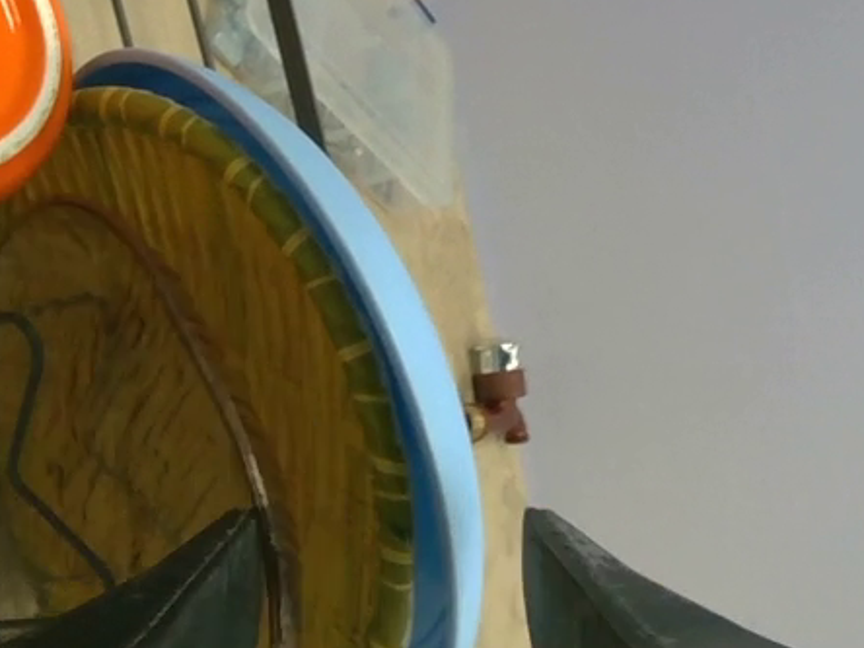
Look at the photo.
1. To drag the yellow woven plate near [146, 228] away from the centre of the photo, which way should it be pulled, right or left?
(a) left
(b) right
a
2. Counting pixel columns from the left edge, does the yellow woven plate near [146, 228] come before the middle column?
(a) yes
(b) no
a
